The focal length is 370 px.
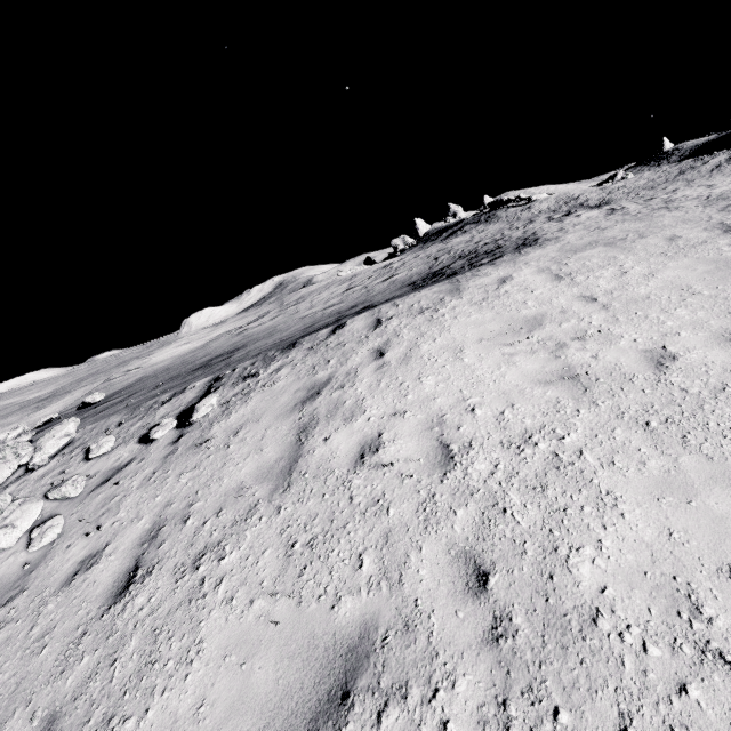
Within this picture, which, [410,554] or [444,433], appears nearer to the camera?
[410,554]

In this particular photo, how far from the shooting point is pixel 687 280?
6.59 metres

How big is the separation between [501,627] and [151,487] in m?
5.46

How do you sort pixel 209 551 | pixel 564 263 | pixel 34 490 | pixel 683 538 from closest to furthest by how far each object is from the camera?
pixel 683 538 → pixel 209 551 → pixel 34 490 → pixel 564 263

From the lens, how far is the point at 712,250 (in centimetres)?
743

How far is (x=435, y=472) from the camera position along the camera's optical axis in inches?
165

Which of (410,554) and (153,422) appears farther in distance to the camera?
(153,422)

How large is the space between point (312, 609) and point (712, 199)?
1719cm

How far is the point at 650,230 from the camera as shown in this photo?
1009cm

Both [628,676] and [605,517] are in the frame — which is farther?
[605,517]

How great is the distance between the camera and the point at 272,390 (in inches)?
282

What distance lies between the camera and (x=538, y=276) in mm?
8367

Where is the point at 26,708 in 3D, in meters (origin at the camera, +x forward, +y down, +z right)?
(3.55, 3.33, -3.29)

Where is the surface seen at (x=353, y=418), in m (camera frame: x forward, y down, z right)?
(5.53, 0.80, -0.18)

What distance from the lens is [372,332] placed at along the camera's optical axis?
25.3 ft

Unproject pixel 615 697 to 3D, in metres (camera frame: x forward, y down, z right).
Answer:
(2.29, 2.08, 1.57)

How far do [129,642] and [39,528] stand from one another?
3.31 metres

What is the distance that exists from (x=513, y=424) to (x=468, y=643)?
2.47m

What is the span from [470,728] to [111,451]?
7752 millimetres

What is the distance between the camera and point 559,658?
2.53 meters

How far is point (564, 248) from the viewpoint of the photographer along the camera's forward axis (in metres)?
10.5

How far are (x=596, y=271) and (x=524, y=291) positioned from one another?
1.72 meters

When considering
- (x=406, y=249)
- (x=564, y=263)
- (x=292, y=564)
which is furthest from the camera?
(x=406, y=249)
